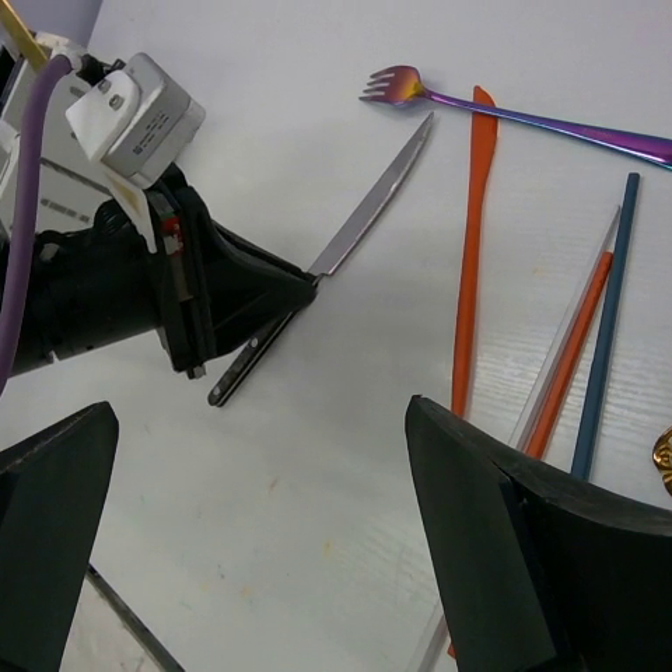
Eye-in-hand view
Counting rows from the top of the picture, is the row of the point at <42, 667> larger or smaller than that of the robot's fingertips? larger
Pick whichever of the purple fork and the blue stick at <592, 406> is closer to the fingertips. the blue stick
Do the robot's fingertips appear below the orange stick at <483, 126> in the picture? yes
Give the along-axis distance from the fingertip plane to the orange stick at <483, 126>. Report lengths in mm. 194 millimetres
